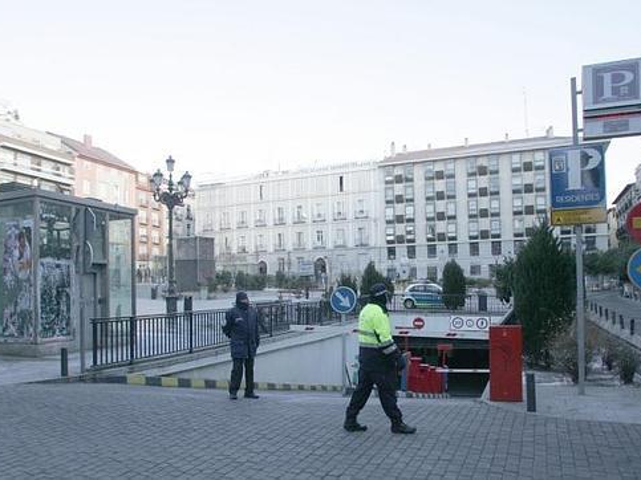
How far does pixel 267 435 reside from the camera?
7722 mm

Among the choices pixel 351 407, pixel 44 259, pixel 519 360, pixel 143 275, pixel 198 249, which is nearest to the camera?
pixel 351 407

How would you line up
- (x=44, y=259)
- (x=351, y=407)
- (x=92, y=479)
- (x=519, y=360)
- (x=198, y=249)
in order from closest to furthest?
(x=92, y=479)
(x=351, y=407)
(x=519, y=360)
(x=44, y=259)
(x=198, y=249)

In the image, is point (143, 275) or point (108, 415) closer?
point (108, 415)

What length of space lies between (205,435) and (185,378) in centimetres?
601

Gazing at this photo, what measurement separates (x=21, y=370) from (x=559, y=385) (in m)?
10.0

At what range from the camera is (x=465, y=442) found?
24.0ft

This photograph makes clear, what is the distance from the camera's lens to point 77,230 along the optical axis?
1597cm

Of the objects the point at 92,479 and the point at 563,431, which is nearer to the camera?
the point at 92,479

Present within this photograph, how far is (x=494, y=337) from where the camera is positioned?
10.5 m

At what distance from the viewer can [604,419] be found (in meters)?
8.69

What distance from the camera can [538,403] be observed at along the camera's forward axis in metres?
10.0

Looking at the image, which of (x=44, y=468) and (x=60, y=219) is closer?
(x=44, y=468)

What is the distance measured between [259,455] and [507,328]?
5308 millimetres

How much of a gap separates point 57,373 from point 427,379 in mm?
10901

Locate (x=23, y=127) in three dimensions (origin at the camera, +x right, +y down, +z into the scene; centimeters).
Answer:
(-3462, -1306, 7886)

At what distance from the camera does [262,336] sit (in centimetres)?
1874

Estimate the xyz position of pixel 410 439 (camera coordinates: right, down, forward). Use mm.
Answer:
(997, 2206, 7456)

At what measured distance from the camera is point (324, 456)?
6.68 meters

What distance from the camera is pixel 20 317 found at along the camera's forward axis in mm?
15104

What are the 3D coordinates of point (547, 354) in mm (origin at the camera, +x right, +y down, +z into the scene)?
(5181, 2621, 15396)

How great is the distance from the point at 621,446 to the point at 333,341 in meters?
15.3

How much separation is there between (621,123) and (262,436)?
7.14 meters
